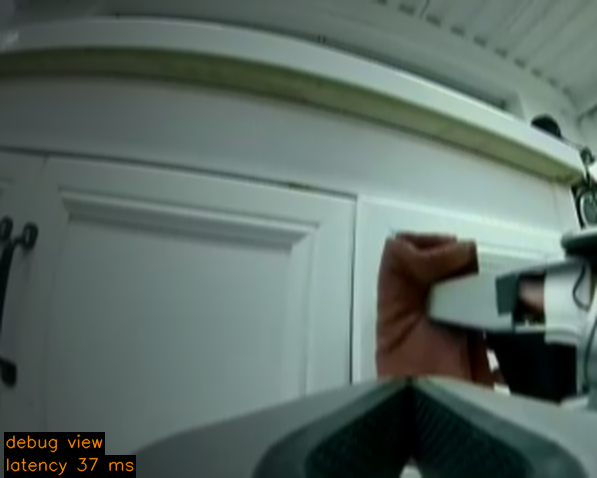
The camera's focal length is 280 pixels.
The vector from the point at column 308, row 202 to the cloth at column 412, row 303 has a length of 123 millimeters.
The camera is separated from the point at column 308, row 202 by 237 millimeters.
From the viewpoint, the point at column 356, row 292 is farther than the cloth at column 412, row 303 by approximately 58 millimeters.
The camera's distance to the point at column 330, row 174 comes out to 249 millimeters.
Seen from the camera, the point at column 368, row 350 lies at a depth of 202 millimeters.
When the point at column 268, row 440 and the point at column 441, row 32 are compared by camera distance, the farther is the point at column 441, row 32.
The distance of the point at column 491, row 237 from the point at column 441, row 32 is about 2514 millimeters.
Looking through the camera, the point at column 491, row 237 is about 233 millimeters away.
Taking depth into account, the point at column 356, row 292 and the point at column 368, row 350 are 47 millimeters apart.
